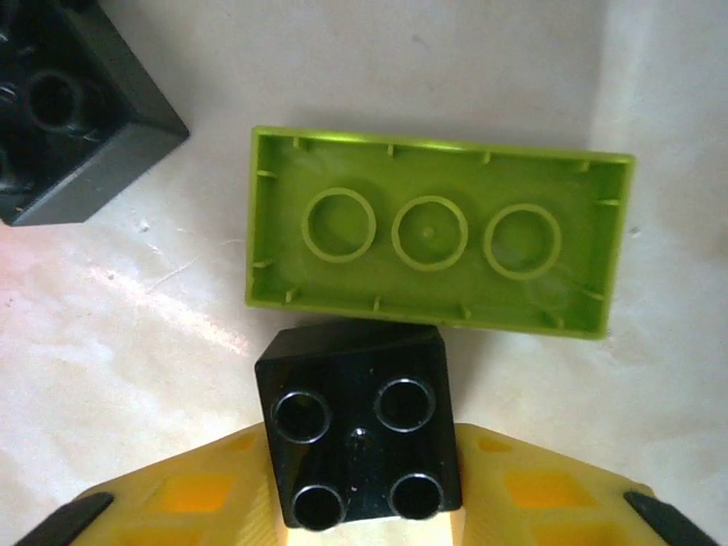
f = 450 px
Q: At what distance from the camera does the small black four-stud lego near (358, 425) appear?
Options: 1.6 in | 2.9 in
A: 2.9 in
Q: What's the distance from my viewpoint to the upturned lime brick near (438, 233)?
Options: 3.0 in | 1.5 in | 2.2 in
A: 3.0 in
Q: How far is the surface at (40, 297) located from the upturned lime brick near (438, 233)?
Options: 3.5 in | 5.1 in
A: 3.5 in
